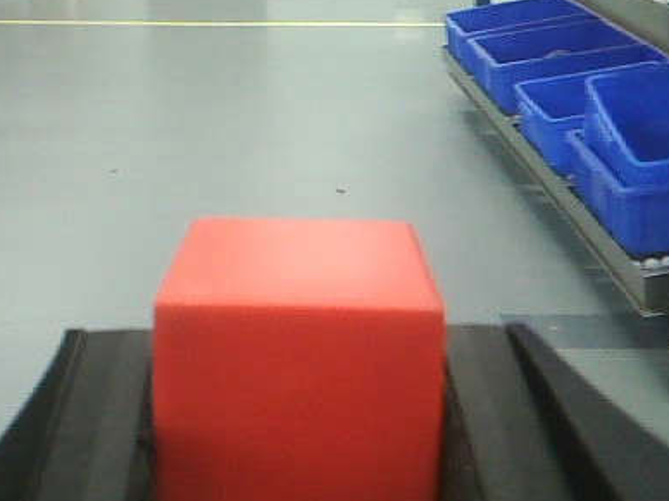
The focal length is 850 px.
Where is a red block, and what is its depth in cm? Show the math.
Pixel: (300, 329)
Endpoints: (155, 389), (441, 393)
Size in pixels = sqrt((441 - 155)^2 + (393 - 389)^2) = 286 px
True size ≈ 3.3 cm
Depth = focal length * true size / size in pixels = 850 * 3.3 / 286 = 9.8 cm
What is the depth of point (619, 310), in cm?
195.8
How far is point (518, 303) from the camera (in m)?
1.976
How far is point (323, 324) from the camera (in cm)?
9.4
